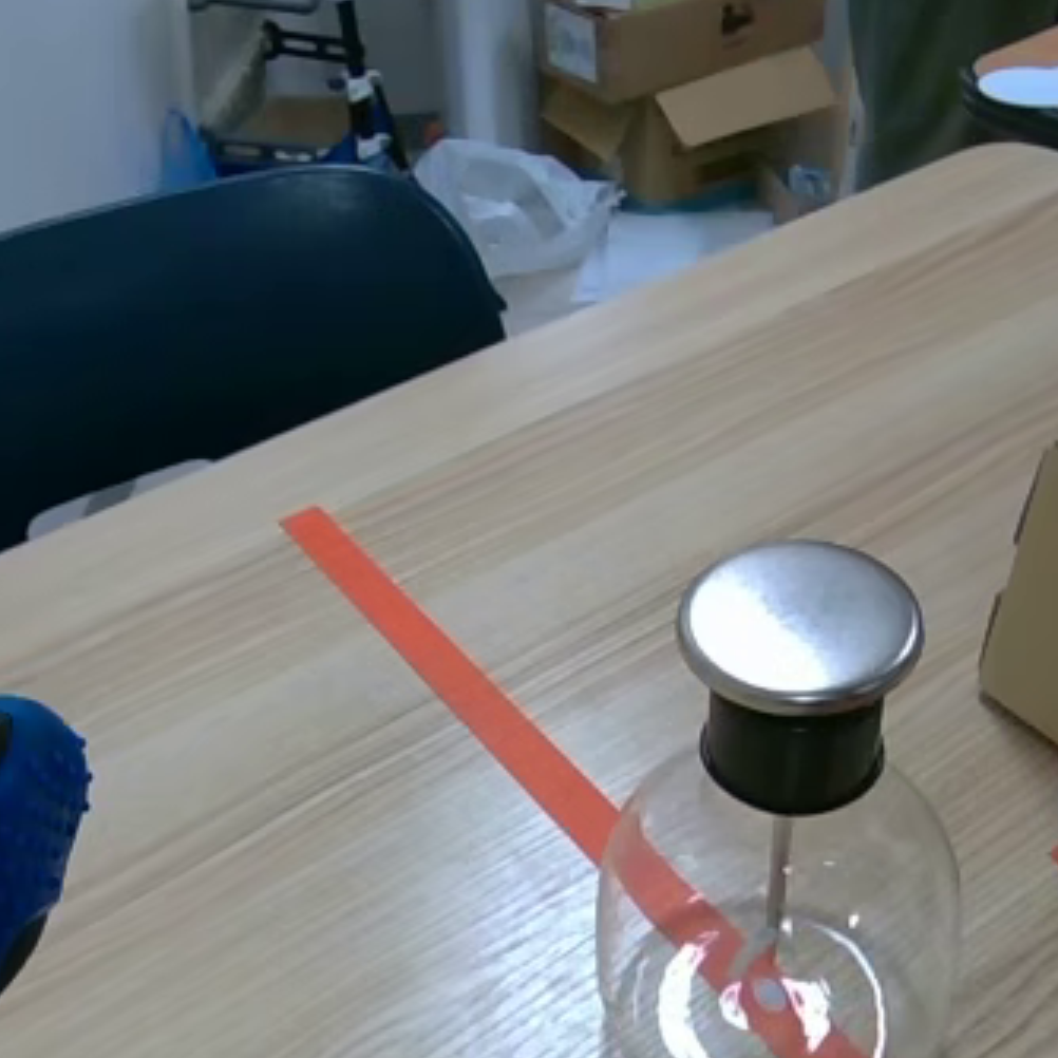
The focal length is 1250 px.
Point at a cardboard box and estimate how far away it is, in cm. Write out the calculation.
Pixel: (733, 23)
Endpoints: (539, 49), (823, 23)
Size in the image = sqrt((823 - 539)^2 + (49 - 23)^2) = 285 px
Physical size ≈ 50.2 cm
Depth = focal length * physical size / size in the image = 1250 * 50.2 / 285 = 220.2 cm
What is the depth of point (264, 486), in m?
0.569
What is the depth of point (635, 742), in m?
0.441
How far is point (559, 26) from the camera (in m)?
2.135
